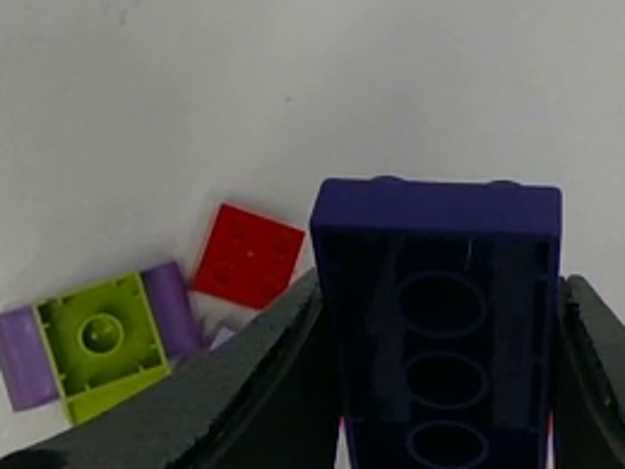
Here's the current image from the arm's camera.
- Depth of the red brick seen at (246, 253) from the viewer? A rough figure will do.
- Approx. 34 cm
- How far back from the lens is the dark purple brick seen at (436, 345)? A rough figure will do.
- Approx. 13 cm
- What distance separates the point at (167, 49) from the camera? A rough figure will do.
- Approx. 35 cm
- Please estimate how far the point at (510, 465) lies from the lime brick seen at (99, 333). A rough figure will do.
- Approx. 19 cm
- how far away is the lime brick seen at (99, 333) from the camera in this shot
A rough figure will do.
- Approx. 31 cm
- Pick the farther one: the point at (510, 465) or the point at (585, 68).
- The point at (585, 68)
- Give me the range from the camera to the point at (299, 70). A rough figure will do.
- Approx. 36 cm
